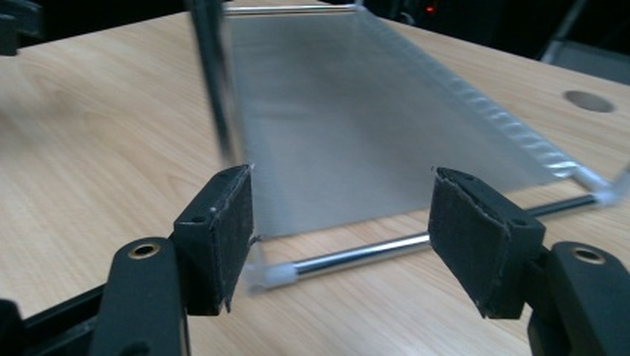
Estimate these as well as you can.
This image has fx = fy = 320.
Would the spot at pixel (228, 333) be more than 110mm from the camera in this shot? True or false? true
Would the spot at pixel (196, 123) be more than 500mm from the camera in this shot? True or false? false
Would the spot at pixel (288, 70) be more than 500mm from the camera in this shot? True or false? false
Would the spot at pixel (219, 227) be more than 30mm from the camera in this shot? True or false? true
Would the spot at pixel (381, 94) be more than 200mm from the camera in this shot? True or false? true
